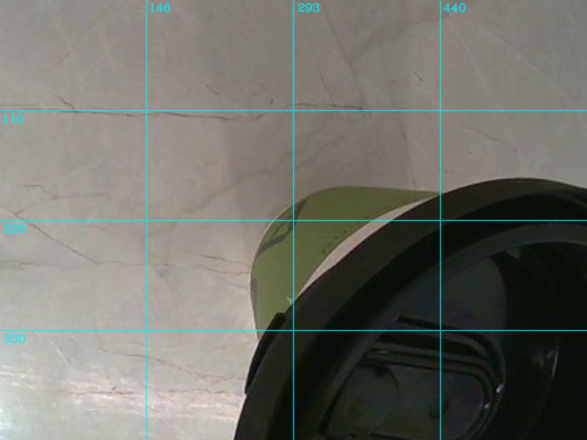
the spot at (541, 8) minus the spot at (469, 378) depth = 95 mm
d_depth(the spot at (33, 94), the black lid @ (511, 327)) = 61 mm
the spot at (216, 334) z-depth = 220 mm
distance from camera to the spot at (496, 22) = 222 mm
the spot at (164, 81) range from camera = 201 mm
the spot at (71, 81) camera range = 195 mm
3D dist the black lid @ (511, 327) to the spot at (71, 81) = 149 mm
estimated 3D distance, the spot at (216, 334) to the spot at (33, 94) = 103 mm
